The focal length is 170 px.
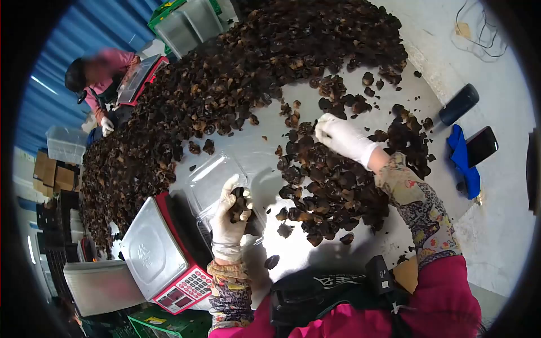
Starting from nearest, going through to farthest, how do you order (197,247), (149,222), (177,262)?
(177,262)
(149,222)
(197,247)

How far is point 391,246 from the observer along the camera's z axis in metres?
0.330

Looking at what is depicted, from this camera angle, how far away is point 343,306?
0.622ft

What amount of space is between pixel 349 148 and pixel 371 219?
0.590 ft

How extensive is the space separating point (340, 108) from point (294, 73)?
0.175 metres

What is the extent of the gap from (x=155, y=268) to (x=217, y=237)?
0.258 m

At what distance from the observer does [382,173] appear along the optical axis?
25.6 centimetres

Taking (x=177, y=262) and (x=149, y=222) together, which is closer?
(x=177, y=262)

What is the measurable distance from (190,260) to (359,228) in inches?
16.32

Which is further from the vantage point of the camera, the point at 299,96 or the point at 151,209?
the point at 299,96

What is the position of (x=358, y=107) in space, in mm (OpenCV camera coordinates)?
(225, -174, 406)

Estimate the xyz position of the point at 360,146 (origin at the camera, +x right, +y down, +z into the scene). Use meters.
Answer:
(0.152, -0.044, 0.281)

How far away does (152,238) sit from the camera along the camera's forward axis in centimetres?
35.1

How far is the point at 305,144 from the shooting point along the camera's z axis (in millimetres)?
423

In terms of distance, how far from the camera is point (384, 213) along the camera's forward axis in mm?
339

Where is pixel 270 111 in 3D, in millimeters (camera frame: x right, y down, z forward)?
(-16, -174, 479)

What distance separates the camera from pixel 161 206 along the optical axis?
390 millimetres

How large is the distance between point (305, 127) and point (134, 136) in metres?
0.633

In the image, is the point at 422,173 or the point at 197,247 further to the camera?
the point at 197,247

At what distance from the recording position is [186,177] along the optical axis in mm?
483

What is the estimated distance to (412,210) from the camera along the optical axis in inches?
8.78

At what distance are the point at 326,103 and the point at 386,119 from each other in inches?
7.15

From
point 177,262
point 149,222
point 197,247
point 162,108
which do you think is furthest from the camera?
point 162,108
